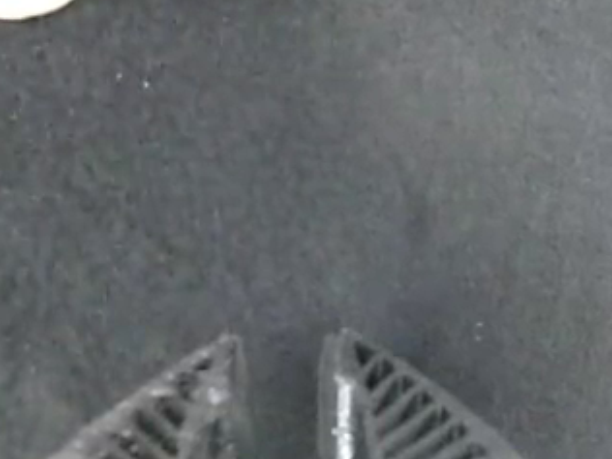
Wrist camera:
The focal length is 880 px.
Q1. What depth would a depth sensor at the camera report for point (x=150, y=31)? Give it in millimeters. Leave out the unit.
A1. 180

Q2. What is the Euclidean distance between point (x=146, y=132) and point (x=107, y=55)? Give it in millimeters. Leave out the unit.
A2. 17

Q3. For this image, determine the depth of point (x=24, y=221). Give it in millimeters. Leave out the unit.
A3. 163

Q4. How much farther from the camera is point (x=574, y=86) than point (x=332, y=194)? Give it in millimeters. Leave out the unit.
A4. 31

